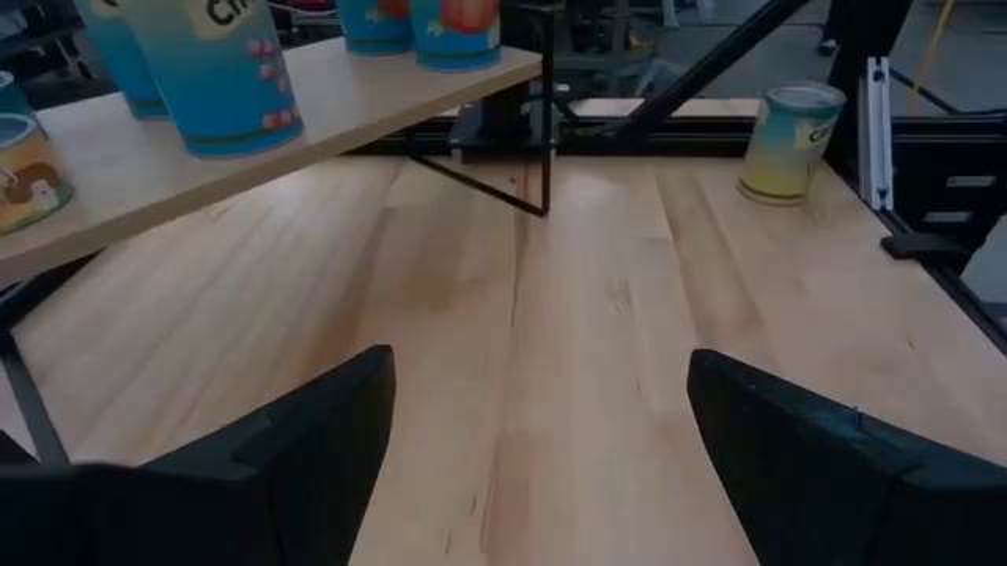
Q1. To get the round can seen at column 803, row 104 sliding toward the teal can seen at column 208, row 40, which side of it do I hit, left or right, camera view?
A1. Right

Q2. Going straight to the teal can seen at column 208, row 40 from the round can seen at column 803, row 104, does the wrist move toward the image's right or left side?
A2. Left

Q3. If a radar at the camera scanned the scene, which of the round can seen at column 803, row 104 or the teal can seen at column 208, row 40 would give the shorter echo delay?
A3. The teal can

